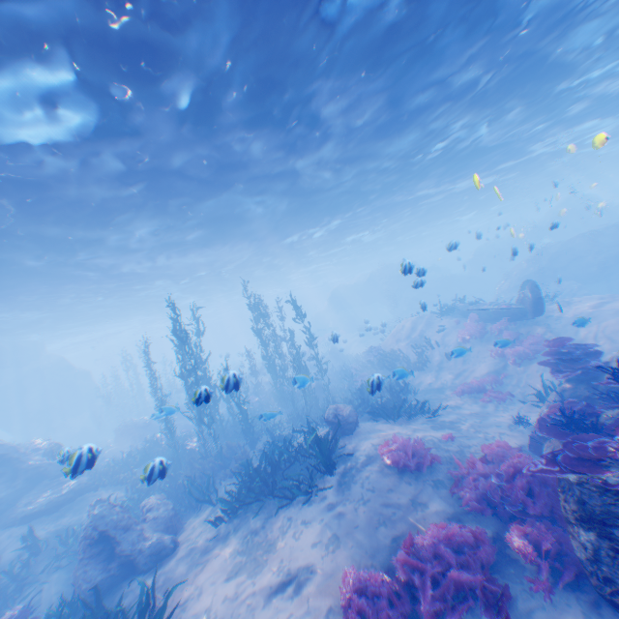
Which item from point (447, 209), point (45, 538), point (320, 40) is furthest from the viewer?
point (447, 209)

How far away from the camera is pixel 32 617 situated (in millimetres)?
8695

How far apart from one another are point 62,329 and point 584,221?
6227 centimetres

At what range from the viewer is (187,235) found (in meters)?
19.0

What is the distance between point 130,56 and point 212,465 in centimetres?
1491

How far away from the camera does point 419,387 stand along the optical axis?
677 inches

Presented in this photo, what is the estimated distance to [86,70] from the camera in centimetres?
719

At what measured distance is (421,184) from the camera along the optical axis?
22.9 m

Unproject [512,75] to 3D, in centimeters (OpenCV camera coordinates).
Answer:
(827, -953, 1262)

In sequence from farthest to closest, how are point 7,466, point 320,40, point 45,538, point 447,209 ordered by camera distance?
point 447,209, point 7,466, point 45,538, point 320,40

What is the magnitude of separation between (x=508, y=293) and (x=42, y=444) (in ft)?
122

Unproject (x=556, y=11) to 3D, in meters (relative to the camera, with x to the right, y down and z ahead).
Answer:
(7.85, -9.47, 9.83)

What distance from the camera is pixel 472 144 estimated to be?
725 inches

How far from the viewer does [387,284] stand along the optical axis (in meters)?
42.4

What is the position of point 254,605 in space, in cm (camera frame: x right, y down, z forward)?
(-110, 596, 623)

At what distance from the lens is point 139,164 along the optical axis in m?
11.1

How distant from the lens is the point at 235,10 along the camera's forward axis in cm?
688

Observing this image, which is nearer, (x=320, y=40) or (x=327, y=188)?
(x=320, y=40)

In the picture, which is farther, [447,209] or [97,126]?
[447,209]

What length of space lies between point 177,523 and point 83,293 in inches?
820

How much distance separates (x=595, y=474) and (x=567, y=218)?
43.8 meters

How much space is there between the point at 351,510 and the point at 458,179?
2520 cm

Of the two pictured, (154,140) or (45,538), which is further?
(45,538)
